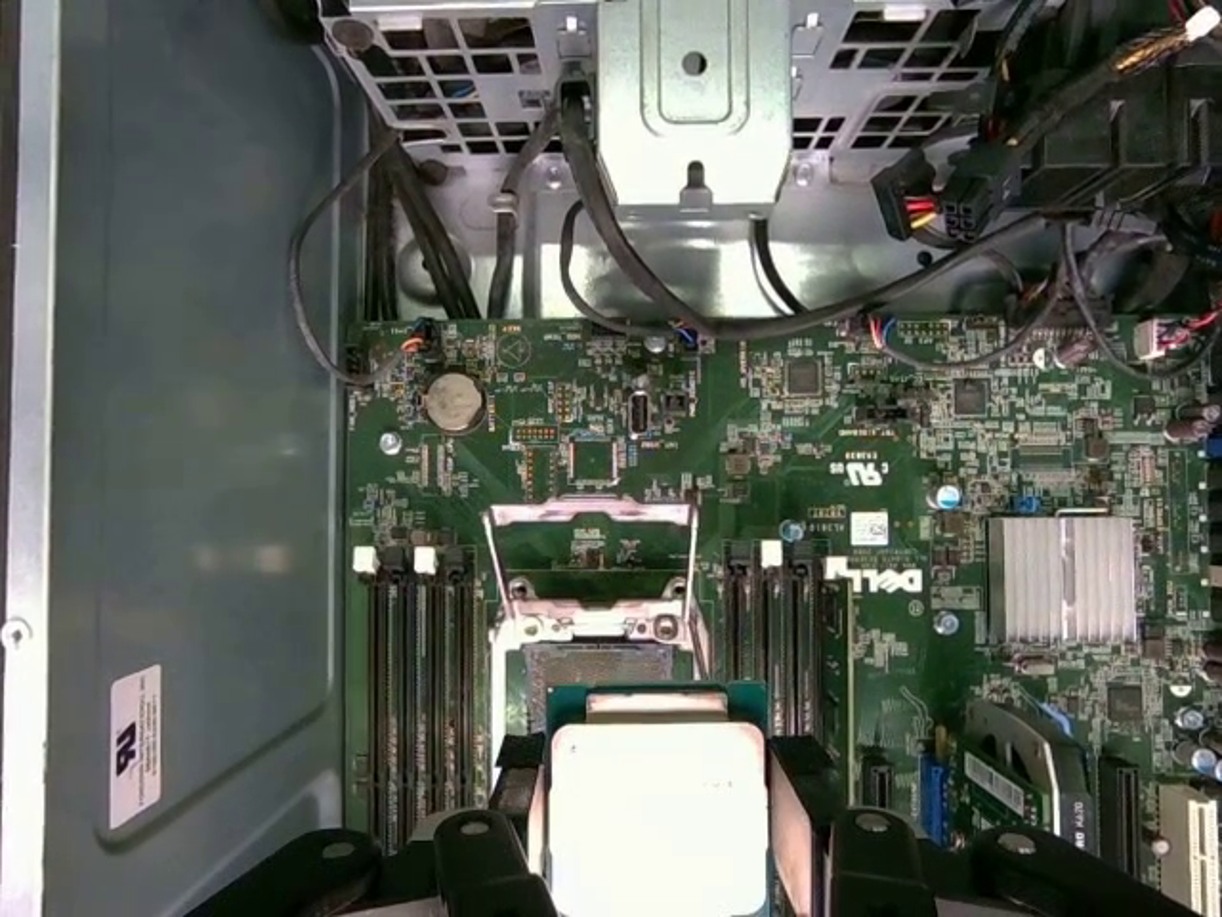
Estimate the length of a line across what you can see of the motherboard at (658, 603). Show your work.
Real span: about 30.1 cm
Opposite edges: (345, 596), (1208, 617)
Span in pixels = sqrt((1208 - 345)^2 + (617 - 596)^2) = 863 px
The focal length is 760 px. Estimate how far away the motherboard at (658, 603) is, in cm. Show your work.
Distance from the camera = focal length * real span / span in pixels = 760 * 30.1 / 863 = 26.5 cm
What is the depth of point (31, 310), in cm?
12.2
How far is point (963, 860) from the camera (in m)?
0.102
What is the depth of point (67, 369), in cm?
14.0
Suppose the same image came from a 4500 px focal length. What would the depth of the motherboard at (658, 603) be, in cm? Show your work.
Distance from the camera = focal length * real span / span in pixels = 4500 * 30.1 / 863 = 157.0 cm
